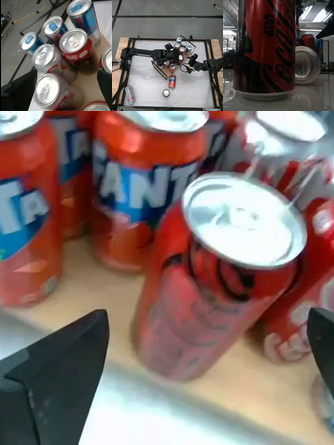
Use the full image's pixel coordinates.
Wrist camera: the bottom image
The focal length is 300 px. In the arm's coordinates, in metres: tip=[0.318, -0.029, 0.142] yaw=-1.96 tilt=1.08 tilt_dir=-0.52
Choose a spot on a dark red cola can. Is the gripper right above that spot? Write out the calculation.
Dark red cola can: at (223, 270)
Spot straight below the gripper: (144, 433)
Offset right in the image: about 0.007 m
Offset up in the image: about 0.026 m
Image right, in the arm's axes = (cos(yaw), sin(yaw)) = (cos(-1.96), sin(-1.96)) = (-0.379, -0.925)
Image up, in the arm's axes = (-sin(yaw), cos(yaw)) = (0.925, -0.379)
Move = offset right * image right + offset up * image up = 0.007 * (-0.379, -0.925) + 0.026 * (0.925, -0.379) = (0.021, -0.016) m
New position = tip + move = (0.318, -0.029) + (0.021, -0.016) = (0.339, -0.045) m
Length of the move = sqrt(0.021^2 + (-0.016)^2) = 0.026 m
Lined up (within 0.02 m)? 0.026 >= 0.02, so no
